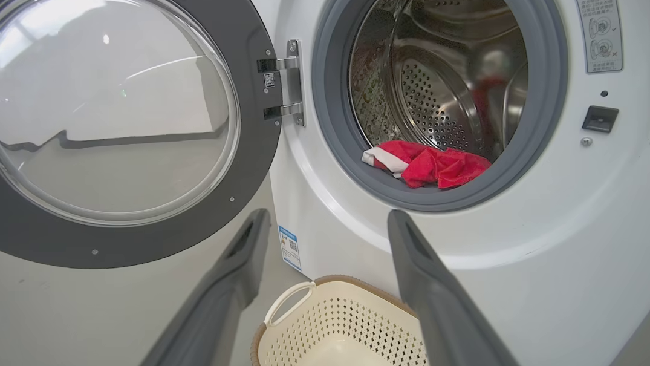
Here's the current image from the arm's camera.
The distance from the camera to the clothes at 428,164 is 18.1 inches.
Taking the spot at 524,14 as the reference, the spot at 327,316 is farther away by 11.4 inches.
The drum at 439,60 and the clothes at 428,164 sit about 14.4 inches from each other.
